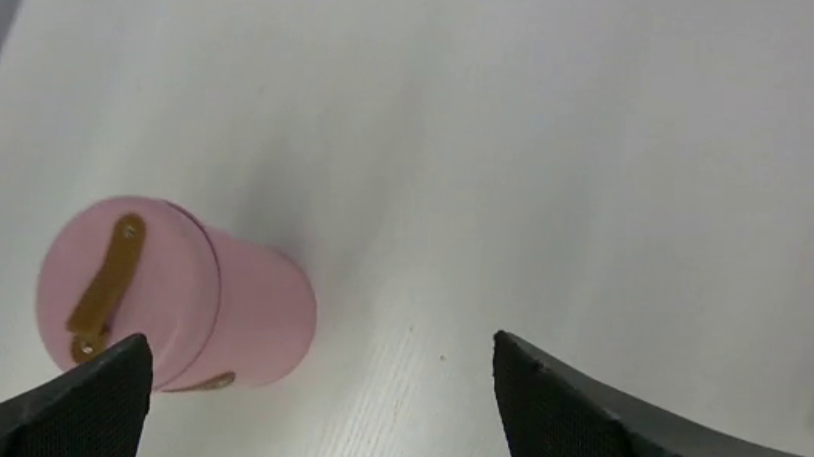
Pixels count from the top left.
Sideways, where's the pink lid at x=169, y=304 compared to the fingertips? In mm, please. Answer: left 77
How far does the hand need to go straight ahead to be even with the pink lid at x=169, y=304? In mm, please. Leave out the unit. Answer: 104
